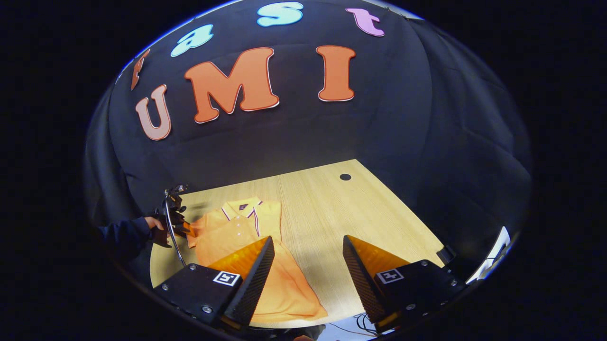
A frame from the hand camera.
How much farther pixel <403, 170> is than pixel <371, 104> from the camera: 5.2 inches.
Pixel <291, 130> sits 23.3 inches from the camera.
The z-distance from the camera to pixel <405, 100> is 20.4 inches.
